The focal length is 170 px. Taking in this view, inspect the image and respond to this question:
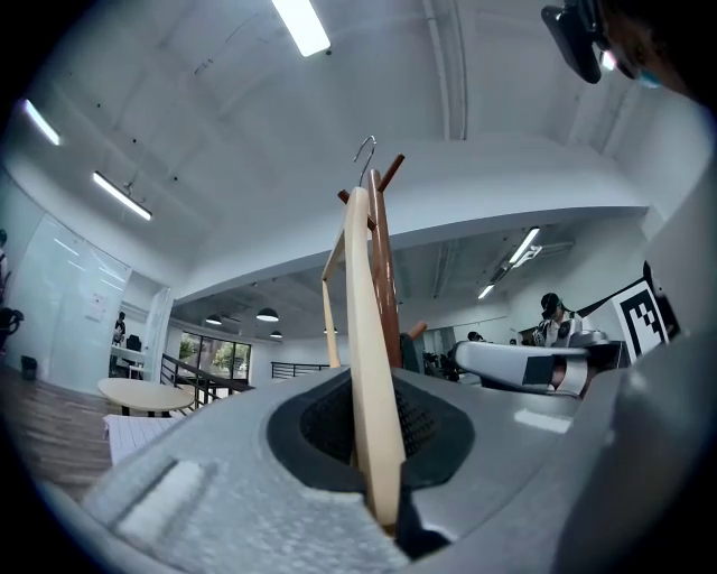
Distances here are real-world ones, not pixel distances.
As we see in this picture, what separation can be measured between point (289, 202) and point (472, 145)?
2.326m

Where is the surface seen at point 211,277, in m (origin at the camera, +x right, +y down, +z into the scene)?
(-2.222, -0.107, 2.053)

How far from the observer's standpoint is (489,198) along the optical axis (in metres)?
1.109

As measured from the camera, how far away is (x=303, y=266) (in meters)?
1.618

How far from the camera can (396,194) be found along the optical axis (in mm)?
1443

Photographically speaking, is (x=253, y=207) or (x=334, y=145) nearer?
(x=334, y=145)

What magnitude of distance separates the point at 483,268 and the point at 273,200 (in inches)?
203.77

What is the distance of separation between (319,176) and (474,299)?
6224mm

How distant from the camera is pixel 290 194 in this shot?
2040mm

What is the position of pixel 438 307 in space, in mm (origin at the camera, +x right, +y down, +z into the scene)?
(2873, 842, 5782)

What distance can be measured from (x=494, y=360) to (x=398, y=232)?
1250mm

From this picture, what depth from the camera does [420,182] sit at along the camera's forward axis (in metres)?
1.409

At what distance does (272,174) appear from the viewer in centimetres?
208.9

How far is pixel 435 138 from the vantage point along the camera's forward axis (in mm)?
1567

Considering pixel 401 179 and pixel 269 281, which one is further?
pixel 269 281

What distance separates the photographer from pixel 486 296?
5380 millimetres

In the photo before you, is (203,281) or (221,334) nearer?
(203,281)

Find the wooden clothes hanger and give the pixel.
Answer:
[371, 338]
